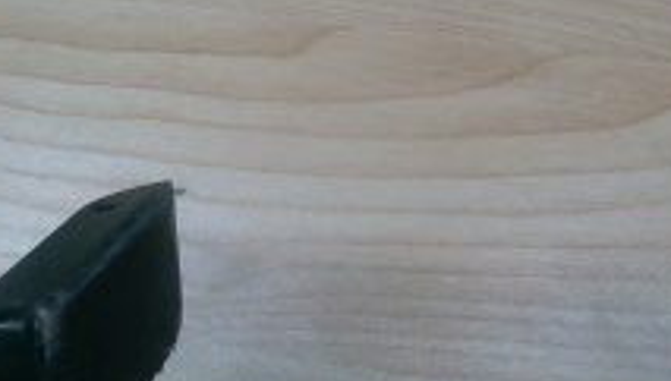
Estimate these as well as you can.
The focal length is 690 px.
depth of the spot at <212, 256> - 132 millimetres.
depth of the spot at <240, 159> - 146 millimetres.
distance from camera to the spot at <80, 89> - 159 millimetres.
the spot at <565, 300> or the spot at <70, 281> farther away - The spot at <565, 300>.
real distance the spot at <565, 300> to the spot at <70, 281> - 88 millimetres.
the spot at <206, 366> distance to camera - 119 millimetres.
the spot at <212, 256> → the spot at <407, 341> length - 40 millimetres.
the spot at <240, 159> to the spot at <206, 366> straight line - 46 millimetres.
